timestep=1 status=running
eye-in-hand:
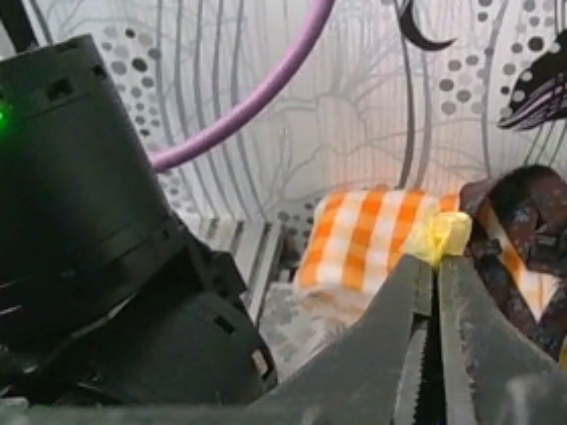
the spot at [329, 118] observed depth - 79.8 cm
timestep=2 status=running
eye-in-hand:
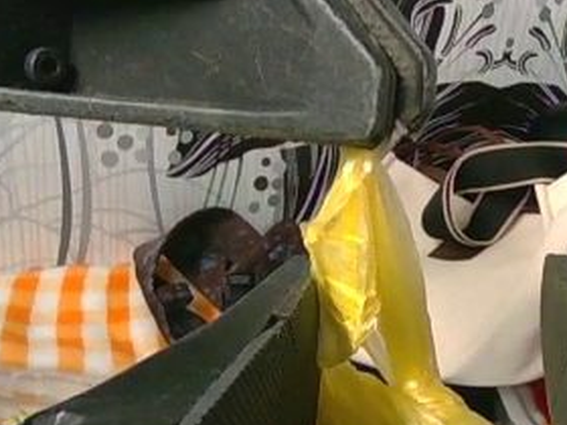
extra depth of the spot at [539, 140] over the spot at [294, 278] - 59.2 cm
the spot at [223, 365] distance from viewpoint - 9.5 cm
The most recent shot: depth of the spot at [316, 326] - 13.9 cm
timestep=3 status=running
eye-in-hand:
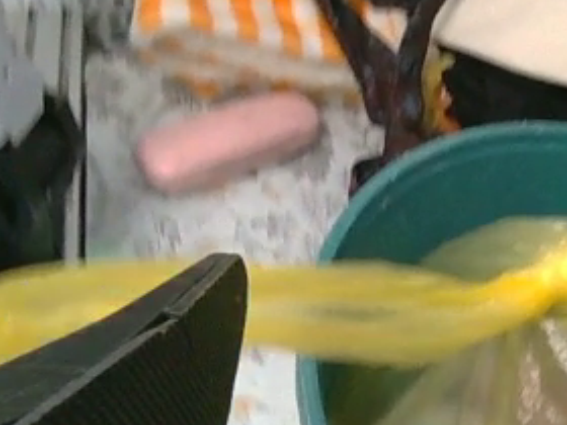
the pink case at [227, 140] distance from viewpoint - 67.3 cm
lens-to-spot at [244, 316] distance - 15.4 cm
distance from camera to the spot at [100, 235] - 63.9 cm
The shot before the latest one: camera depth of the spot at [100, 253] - 79.3 cm
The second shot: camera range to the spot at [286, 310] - 11.5 cm
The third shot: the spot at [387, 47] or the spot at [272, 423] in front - The spot at [272, 423]
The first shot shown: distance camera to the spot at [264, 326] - 82.0 cm
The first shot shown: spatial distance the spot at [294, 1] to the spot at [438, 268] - 60.3 cm
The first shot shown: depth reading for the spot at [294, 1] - 70.0 cm
